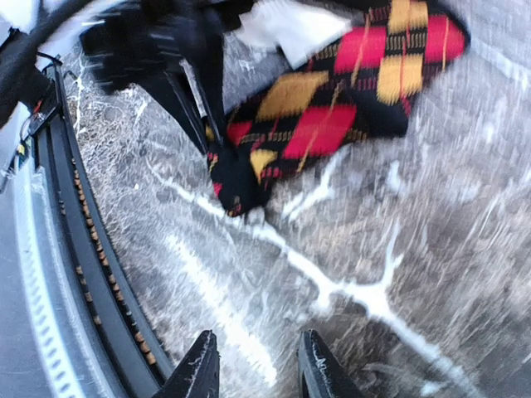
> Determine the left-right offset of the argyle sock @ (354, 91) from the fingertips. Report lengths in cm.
6.3 cm to the right.
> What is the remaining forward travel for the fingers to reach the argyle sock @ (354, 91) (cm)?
~12.4 cm.
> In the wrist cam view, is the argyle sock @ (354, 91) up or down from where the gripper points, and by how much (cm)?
7.8 cm up.
